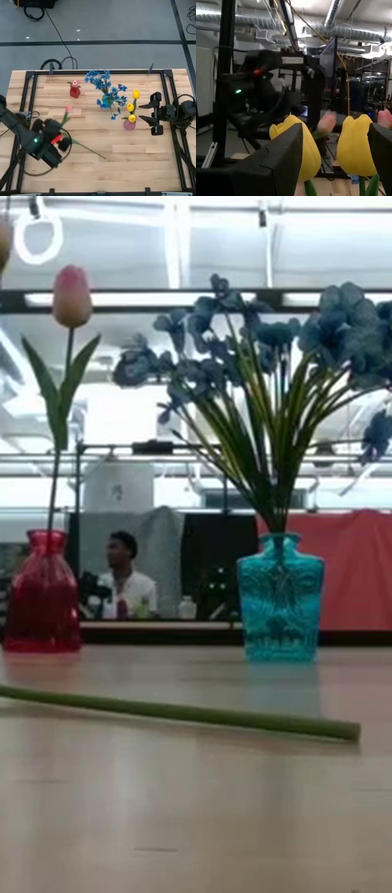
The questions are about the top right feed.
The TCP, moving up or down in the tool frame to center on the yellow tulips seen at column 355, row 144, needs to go 0.9 inches down.
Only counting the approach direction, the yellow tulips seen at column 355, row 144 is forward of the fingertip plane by 0.8 inches.
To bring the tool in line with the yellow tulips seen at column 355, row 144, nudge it right.
